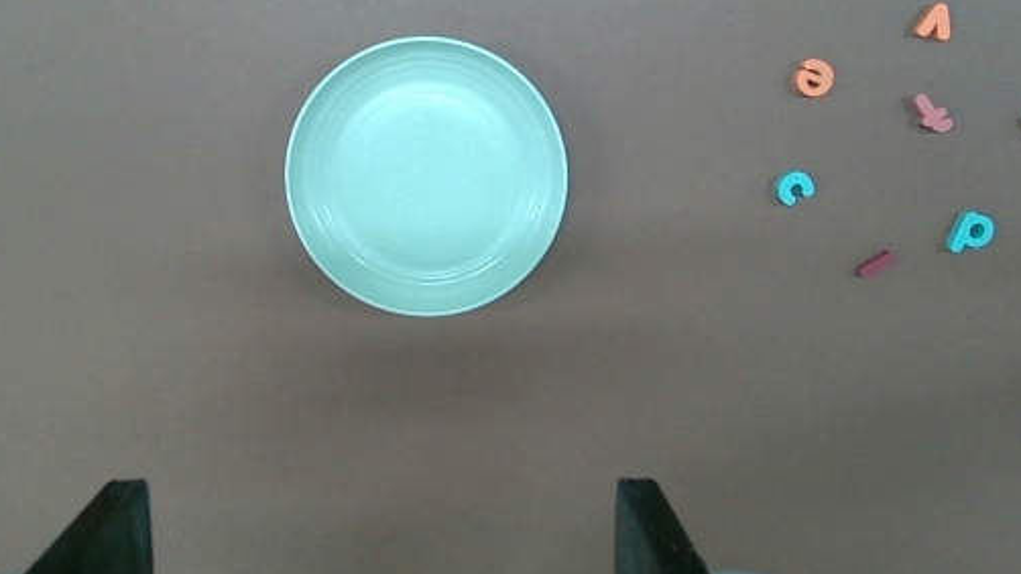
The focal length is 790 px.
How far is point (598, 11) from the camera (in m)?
0.555
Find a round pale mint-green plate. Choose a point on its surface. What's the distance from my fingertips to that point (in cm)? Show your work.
Where the fingertips would meet: at (386, 496), depth ≈ 16.4 cm
Round pale mint-green plate: at (426, 169), depth ≈ 57.3 cm
Ahead = object depth − fingertip depth = 57.3 − 16.4 = 40.9 cm
Right of the fingertips ≈ 0.3 cm
Down from the fingertips ≈ -8.3 cm
Straight-line distance = √(ahead² + right² + down²) = √(40.9² + 0.3² + (-8.3)²) = 41.7 cm
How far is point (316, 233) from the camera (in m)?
0.568
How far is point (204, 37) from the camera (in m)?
0.566
